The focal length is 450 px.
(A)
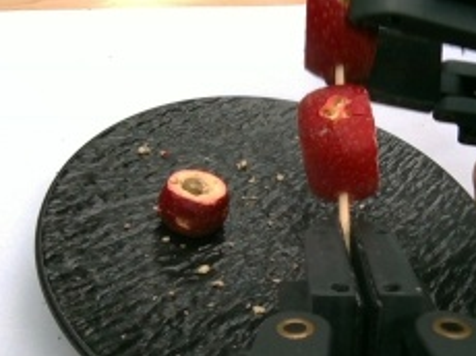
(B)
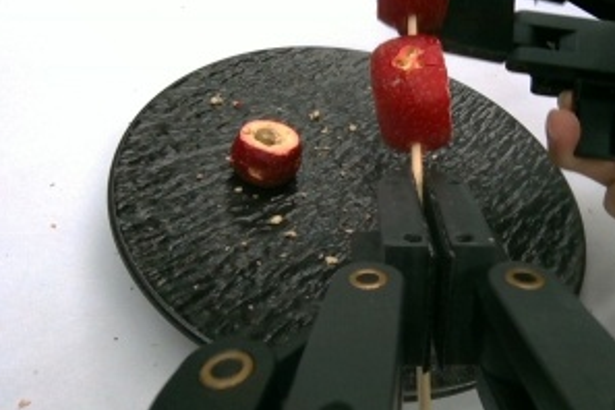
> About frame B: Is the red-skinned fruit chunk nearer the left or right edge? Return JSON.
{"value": "right"}
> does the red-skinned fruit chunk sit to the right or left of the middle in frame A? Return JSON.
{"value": "right"}
